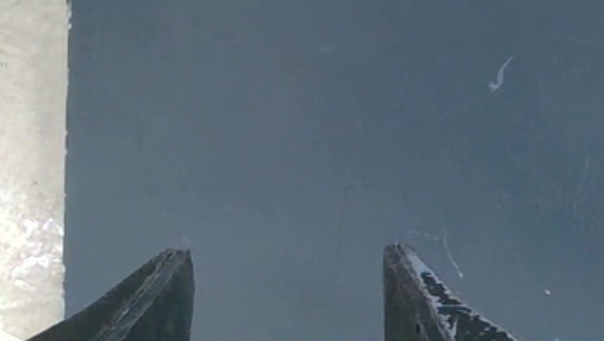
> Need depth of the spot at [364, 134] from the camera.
Roughly 31.5 centimetres
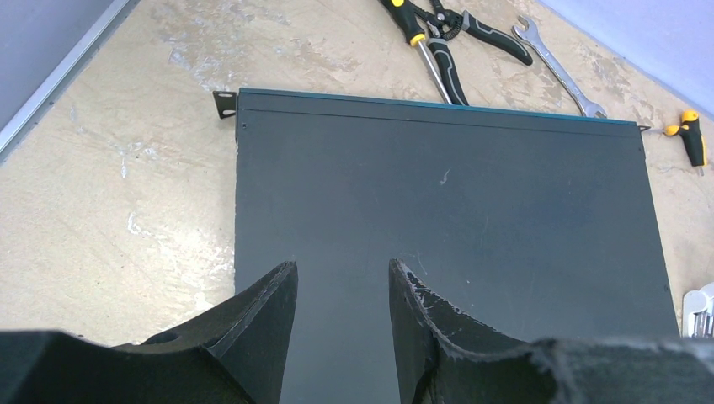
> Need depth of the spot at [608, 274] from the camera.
Roughly 36.4 centimetres
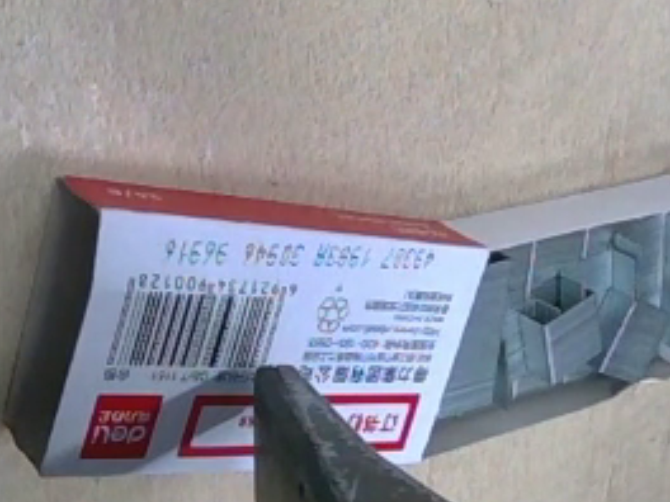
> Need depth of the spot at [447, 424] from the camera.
Roughly 18.4 centimetres
